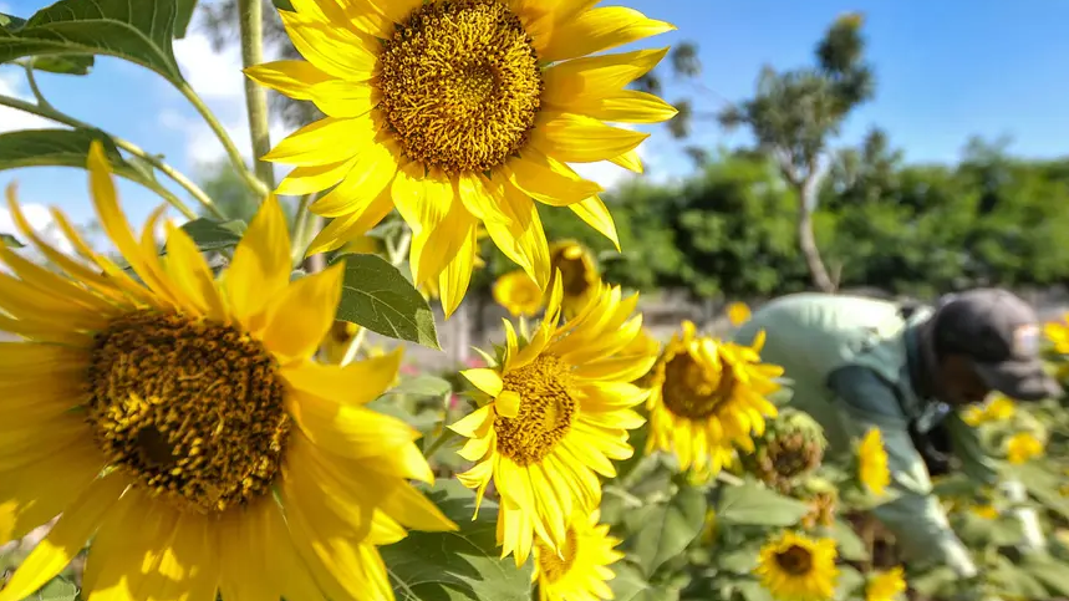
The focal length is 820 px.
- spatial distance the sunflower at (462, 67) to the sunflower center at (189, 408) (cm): 17.8
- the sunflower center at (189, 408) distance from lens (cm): 27.9
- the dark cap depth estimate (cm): 118.6
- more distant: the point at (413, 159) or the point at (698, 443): point at (698, 443)
